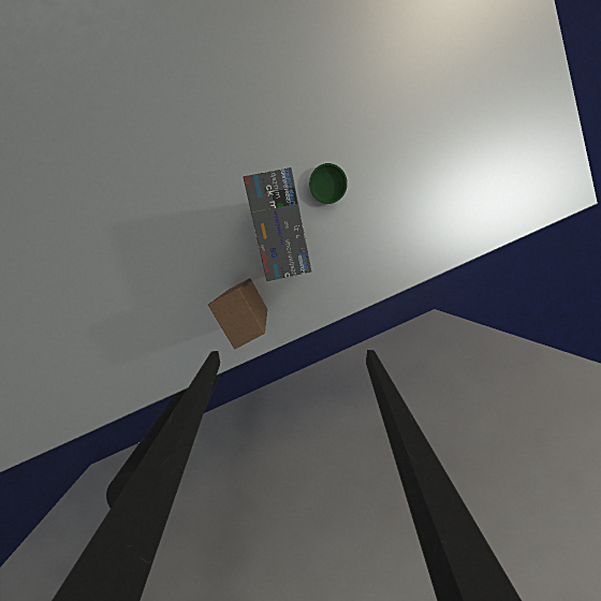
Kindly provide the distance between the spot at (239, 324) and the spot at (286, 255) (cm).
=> 8.8 centimetres
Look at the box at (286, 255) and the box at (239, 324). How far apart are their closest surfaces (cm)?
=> 2.9 centimetres
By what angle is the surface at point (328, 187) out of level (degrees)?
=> 0 deg
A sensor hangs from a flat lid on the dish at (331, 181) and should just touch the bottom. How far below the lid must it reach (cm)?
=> 1.2 centimetres
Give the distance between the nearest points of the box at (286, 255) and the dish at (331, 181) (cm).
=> 3.7 centimetres
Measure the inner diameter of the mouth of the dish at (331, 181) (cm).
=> 5.1 centimetres
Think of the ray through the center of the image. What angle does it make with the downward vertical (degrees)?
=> 10 deg
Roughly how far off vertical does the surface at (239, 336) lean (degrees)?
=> 90 deg
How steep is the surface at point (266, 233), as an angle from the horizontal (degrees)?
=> 0 deg
